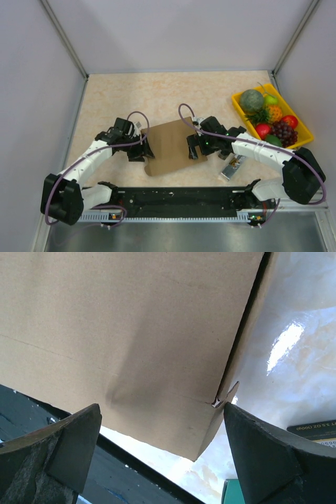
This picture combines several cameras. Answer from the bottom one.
side shift to align with the dark packet located at (315, 429) (centimetres; positive means right) ... +13
lens-to-dark packet located at (315, 429) distance (centimetres) ... 17
the paper box located at (131, 330) side relative to gripper (left/right) ... left
lens-to-paper box located at (131, 330) distance (centimetres) ... 11
